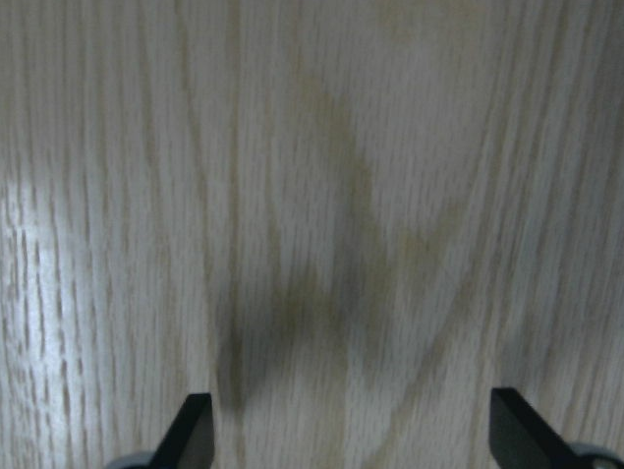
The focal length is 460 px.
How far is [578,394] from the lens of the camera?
17.5 centimetres

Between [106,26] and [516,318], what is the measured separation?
0.572ft

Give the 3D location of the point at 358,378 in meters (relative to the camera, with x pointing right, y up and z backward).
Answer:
(0.017, -0.054, -0.171)

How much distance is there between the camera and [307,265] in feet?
0.534

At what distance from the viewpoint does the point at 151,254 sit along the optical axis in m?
0.160

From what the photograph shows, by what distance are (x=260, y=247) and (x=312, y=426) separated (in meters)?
0.072

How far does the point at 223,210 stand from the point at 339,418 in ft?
0.294

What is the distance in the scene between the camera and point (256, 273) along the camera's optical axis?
0.534 ft

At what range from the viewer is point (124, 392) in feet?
0.552

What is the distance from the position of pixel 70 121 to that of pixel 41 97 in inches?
0.45

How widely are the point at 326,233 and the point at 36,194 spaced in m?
0.100

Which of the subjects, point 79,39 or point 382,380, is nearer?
point 79,39

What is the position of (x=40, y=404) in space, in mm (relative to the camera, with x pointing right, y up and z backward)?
(-100, -63, -168)

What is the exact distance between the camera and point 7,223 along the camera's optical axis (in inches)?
6.17

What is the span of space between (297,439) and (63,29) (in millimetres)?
165

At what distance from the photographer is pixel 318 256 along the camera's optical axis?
6.40 inches

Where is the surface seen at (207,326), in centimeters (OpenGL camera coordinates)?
(-3.8, -3.3, -16.5)

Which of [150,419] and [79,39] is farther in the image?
[150,419]

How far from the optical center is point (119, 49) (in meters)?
0.149

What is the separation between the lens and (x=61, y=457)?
171mm
